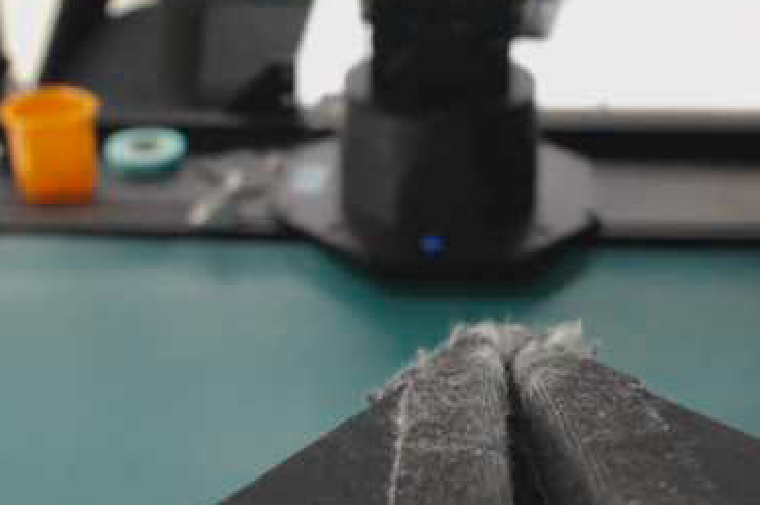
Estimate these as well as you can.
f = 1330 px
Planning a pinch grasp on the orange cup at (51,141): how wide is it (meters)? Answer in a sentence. The orange cup at (51,141) is approximately 0.058 m in width.
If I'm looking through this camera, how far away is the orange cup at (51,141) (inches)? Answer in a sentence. The camera is separated from the orange cup at (51,141) by 33.8 in.
